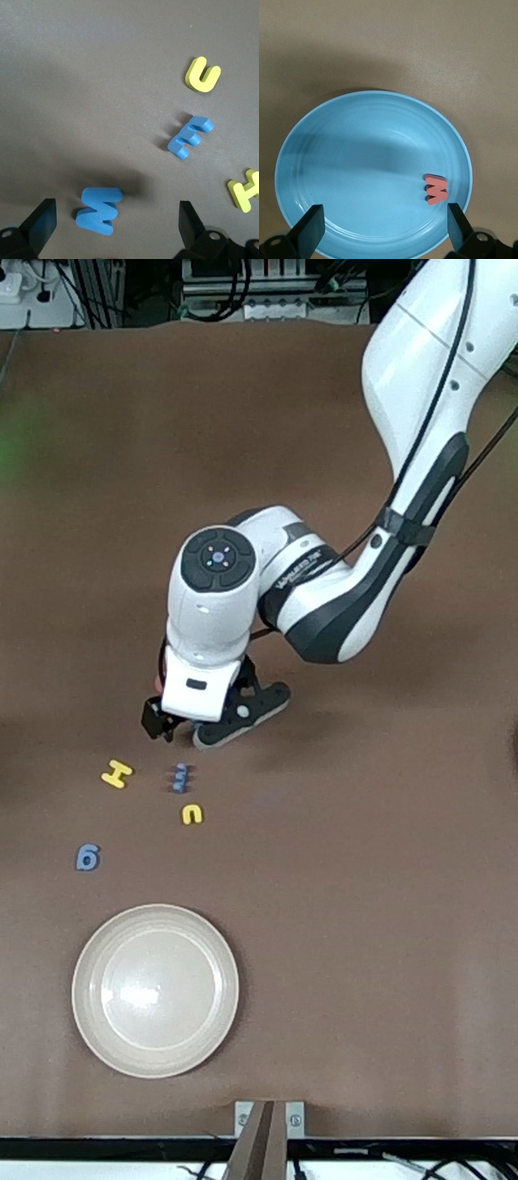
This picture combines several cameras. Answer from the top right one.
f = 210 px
Input: Should the hand be moved left or right to match up with the round blue plate at x=360, y=161?
A) right B) left
Output: B)
Input: What's the straight-line gap from fingertip to the small red letter at x=435, y=189?
A) 12 mm B) 23 mm C) 44 mm D) 83 mm
Output: D)
Input: Robot, how far forward along the tool axis is the round blue plate at x=360, y=161 from your fingertips?
A) 94 mm B) 64 mm C) 44 mm D) 139 mm
Output: B)
